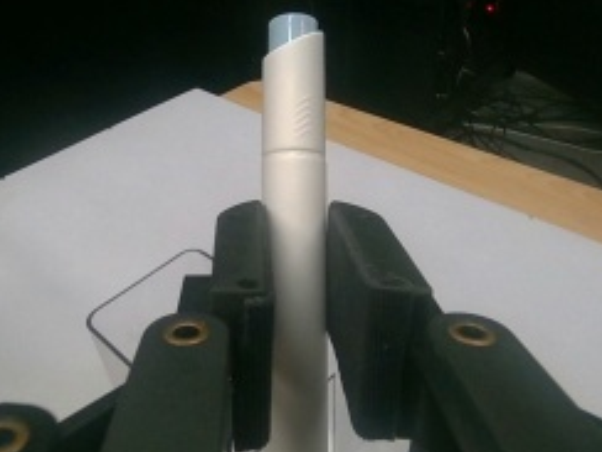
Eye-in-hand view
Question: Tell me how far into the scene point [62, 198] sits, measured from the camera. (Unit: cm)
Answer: 46.1 centimetres

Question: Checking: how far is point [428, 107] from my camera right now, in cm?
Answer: 178.2 centimetres

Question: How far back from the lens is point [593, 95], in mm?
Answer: 1821 millimetres

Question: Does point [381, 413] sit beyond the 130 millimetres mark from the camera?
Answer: no

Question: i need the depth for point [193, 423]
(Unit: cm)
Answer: 5.0 centimetres

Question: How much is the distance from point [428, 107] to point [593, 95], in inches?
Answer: 20.7 inches

